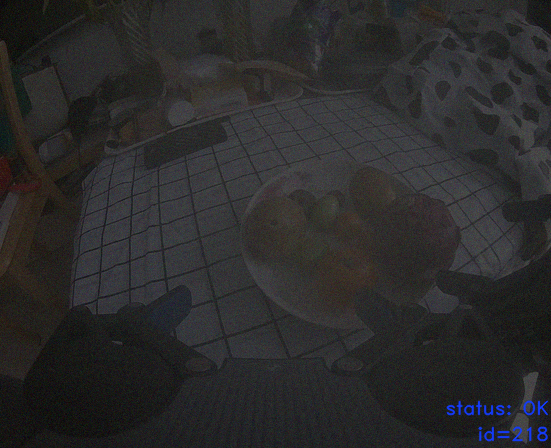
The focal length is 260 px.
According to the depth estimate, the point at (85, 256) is twenty-seven centimetres from the camera.
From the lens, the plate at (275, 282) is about twenty-two centimetres away.
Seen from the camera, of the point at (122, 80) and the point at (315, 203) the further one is the point at (122, 80).
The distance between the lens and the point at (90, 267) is twenty-six centimetres.
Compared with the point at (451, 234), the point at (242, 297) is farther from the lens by seven centimetres.
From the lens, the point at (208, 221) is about twenty-nine centimetres away.
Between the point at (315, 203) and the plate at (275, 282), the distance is ten centimetres.
